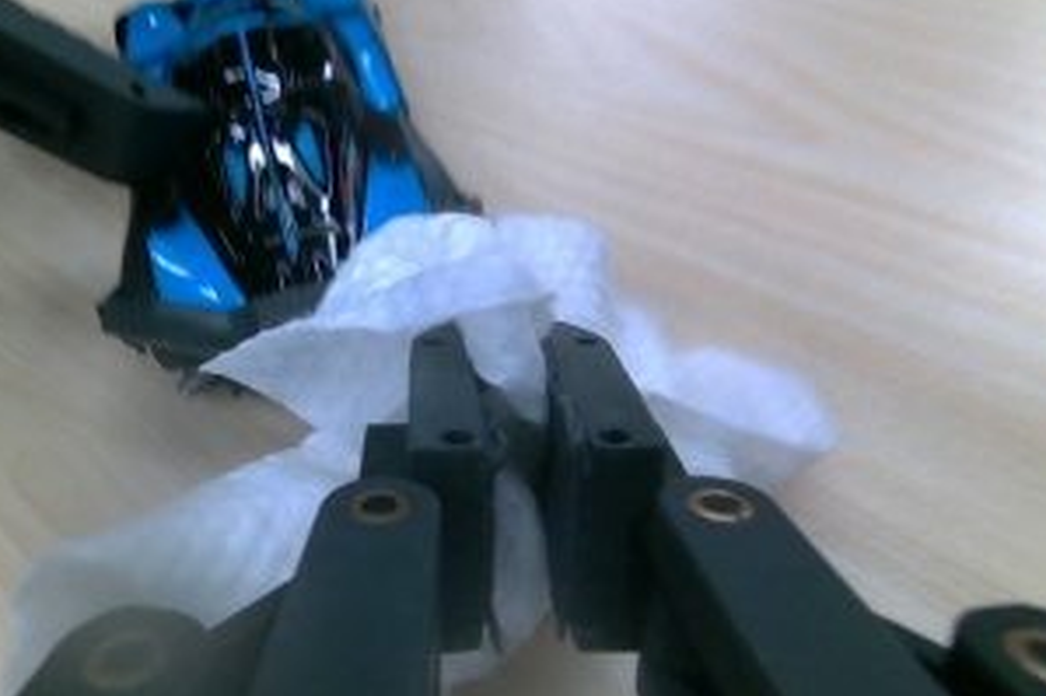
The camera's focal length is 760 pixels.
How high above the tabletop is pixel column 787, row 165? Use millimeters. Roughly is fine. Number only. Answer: 0
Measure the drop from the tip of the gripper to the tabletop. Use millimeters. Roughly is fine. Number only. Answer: 34
